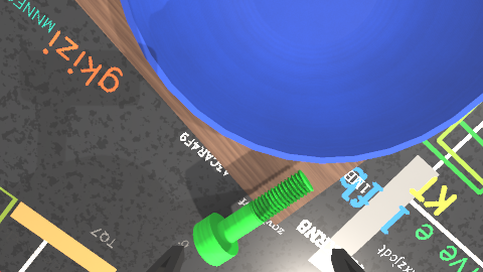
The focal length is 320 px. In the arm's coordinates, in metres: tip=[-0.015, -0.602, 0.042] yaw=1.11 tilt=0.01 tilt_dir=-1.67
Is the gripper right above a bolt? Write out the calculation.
Bolt: at (223, 233)
Spot straight below the gripper: (259, 174)
Gap right in the picture: about -0.022 m
Gap up in the picture: about -0.031 m
Picture right, in the arm's axes = (cos(yaw), sin(yaw)) = (cos(1.11), sin(1.11)) = (0.445, 0.896)
Picture up, in the arm's axes = (-sin(yaw), cos(yaw)) = (-0.896, 0.445)
Move = gap right * picture right + gap up * picture up = -0.022 * (0.445, 0.896) + (-0.031) * (-0.896, 0.445) = (0.018, -0.034) m
New position = tip + move = (-0.015, -0.602) + (0.018, -0.034) = (0.003, -0.636) m
Distance to move = sqrt(0.018^2 + (-0.034)^2) = 0.038 m
Lined up (within 0.02 m)? 0.038 >= 0.02, so no
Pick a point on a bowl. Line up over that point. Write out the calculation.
Bowl: at (336, 2)
Spot straight below the gripper: (259, 174)
Gap right in the picture: about 0.043 m
Gap up in the picture: about 0.109 m
Picture right, in the arm's axes = (cos(yaw), sin(yaw)) = (cos(1.11), sin(1.11)) = (0.445, 0.896)
Picture up, in the arm's axes = (-sin(yaw), cos(yaw)) = (-0.896, 0.445)
Move = gap right * picture right + gap up * picture up = 0.043 * (0.445, 0.896) + 0.109 * (-0.896, 0.445) = (-0.079, 0.087) m
New position = tip + move = (-0.015, -0.602) + (-0.079, 0.087) = (-0.094, -0.515) m
Distance to move = sqrt((-0.079)^2 + 0.087^2) = 0.118 m
Lined up before the move (within 0.02 m)? 0.118 >= 0.02, so no
